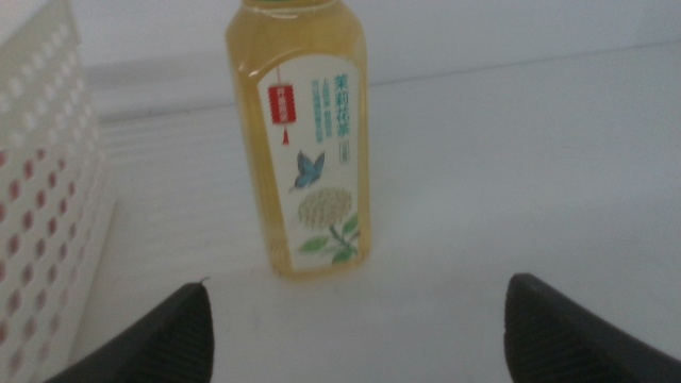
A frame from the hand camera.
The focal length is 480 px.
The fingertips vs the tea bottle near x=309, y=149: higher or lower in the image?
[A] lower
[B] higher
A
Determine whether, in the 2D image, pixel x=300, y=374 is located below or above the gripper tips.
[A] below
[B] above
A
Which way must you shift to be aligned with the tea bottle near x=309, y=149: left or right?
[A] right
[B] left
B
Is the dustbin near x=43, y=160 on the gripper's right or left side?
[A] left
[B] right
A
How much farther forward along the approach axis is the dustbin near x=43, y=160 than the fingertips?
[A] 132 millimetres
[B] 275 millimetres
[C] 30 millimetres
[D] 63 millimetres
A
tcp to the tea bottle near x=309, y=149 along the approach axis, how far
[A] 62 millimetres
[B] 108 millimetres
B
